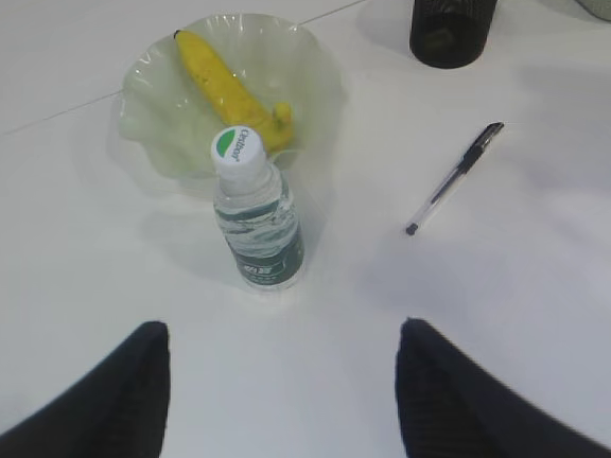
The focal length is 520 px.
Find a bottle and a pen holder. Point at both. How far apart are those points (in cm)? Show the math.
Bottle: pixel (258, 223), depth: about 35.5 cm
Pen holder: pixel (451, 28), depth: about 51.7 cm
Offset in the image plane: about 26.7 cm
Depth offset = 51.7 - 35.5 = 16.2 cm
Total distance = sqrt(offset in the image plane^2 + depth offset^2) = sqrt(26.7^2 + 16.2^2) = 31.2 cm
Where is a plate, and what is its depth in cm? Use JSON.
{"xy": [145, 111], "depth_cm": 53.3}
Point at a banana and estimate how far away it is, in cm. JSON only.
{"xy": [216, 78], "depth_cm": 53.1}
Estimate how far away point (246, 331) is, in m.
0.444
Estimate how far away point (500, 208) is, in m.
0.471
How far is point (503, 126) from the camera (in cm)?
51.2
